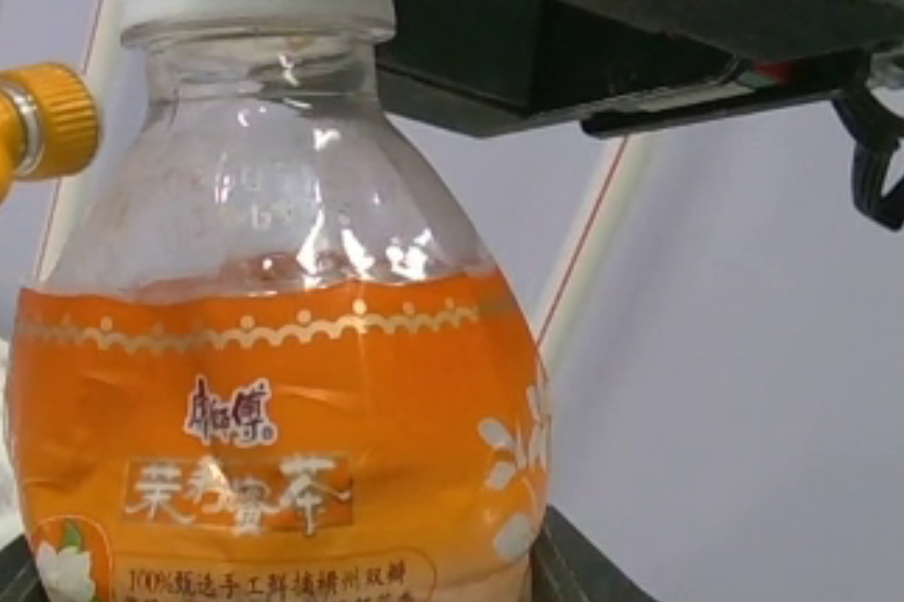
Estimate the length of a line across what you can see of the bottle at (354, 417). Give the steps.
Physical size ≈ 5.7 cm
Edges: (9, 417), (544, 417)
Size in pixels = 544 - 9 = 535 px
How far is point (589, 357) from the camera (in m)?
0.77
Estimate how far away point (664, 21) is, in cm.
12.1
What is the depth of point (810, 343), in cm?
71.5
